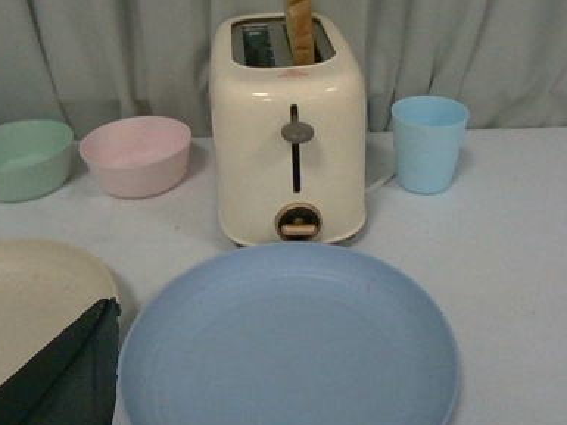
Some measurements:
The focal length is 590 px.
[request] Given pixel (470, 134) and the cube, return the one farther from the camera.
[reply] Not in frame
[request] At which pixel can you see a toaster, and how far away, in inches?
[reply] (290, 149), 18.2in
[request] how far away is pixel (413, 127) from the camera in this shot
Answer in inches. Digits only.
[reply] 22.2
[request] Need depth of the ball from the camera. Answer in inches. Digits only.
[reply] Not in this picture
